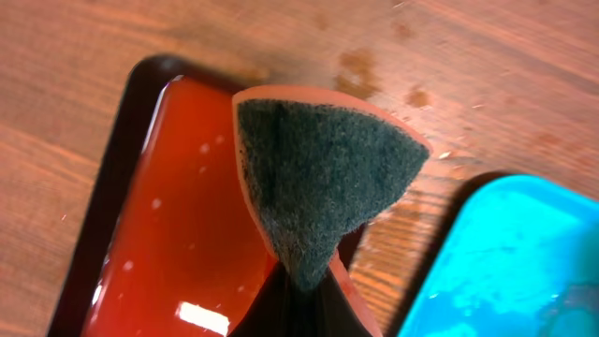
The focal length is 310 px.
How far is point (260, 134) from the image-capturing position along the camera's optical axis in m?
0.082

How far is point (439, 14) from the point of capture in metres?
0.237

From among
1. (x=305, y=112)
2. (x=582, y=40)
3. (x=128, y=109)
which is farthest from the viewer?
(x=582, y=40)

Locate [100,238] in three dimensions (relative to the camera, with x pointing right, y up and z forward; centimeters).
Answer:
(-15.5, -5.3, 23.3)

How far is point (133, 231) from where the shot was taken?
9.78 inches

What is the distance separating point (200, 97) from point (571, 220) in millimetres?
316

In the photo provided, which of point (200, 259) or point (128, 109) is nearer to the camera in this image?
point (128, 109)

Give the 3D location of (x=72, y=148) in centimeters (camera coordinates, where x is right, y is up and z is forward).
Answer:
(-18.6, 1.7, 24.6)

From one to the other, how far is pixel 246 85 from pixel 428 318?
0.808 feet

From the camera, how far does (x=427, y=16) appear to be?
237mm

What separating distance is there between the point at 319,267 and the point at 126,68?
242mm

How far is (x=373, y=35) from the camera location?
23.8cm

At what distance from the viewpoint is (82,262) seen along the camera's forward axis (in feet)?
0.738

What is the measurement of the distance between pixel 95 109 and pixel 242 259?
170mm

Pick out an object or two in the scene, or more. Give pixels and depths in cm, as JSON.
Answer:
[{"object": "folded green-and-orange scouring sponge", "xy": [318, 178], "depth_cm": 7.7}]

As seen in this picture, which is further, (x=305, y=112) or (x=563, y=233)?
(x=563, y=233)

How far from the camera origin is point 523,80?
0.241 m

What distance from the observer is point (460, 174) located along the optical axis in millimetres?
248
